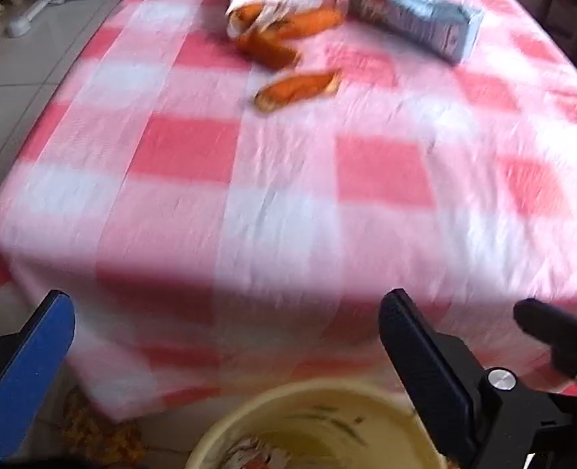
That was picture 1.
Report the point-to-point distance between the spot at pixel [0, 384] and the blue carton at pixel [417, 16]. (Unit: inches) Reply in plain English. Around 14.1 in.
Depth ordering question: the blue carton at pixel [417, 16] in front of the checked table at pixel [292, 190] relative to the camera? No.
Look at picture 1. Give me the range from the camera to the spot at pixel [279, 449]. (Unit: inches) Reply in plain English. That's 18.0 in.
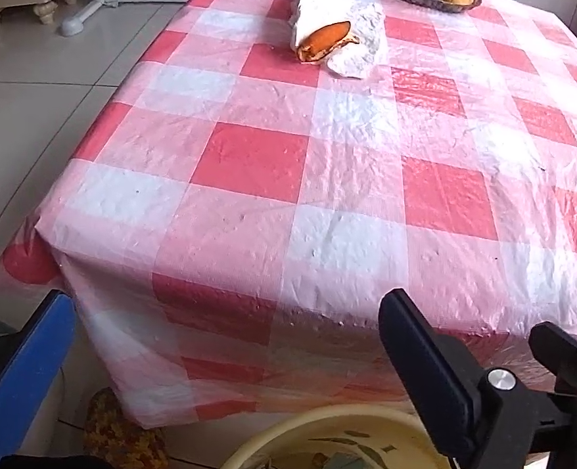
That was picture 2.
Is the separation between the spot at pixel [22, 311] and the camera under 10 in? No.
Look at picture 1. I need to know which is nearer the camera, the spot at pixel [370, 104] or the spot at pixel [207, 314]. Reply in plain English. The spot at pixel [207, 314], by the look of it.
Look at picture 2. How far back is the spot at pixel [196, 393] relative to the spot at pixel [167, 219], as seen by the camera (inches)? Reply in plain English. Just about 5.1 in.
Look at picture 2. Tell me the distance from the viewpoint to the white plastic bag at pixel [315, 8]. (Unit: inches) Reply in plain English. The depth is 11.9 in.
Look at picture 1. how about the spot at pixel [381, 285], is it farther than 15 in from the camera No.
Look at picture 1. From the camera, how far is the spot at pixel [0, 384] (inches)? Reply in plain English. That's 2.5 in.
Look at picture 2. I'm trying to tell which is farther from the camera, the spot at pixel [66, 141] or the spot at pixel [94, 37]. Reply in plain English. The farther one is the spot at pixel [94, 37].
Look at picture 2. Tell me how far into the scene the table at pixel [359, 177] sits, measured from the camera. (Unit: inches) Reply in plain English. 8.7 in, roughly.
